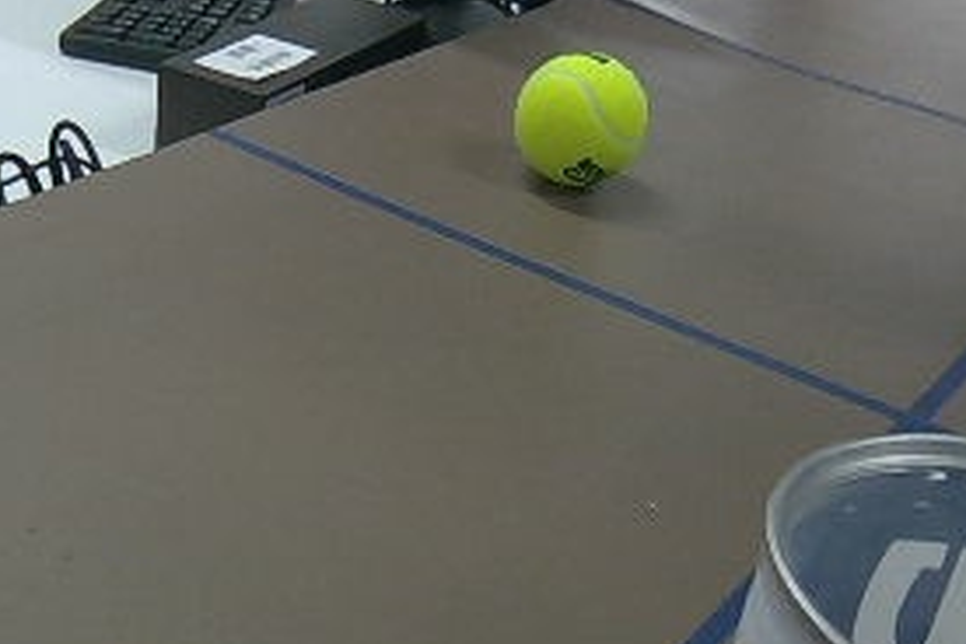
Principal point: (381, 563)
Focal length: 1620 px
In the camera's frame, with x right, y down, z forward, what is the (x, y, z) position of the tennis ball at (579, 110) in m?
[0.100, -0.230, 0.824]
